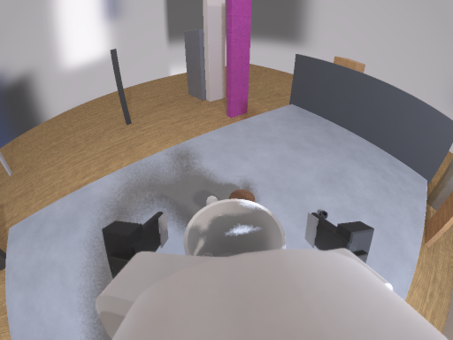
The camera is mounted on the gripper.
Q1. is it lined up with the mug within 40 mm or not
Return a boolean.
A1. true

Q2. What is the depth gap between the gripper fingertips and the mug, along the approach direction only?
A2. 61 mm

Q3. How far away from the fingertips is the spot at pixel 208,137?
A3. 354 mm

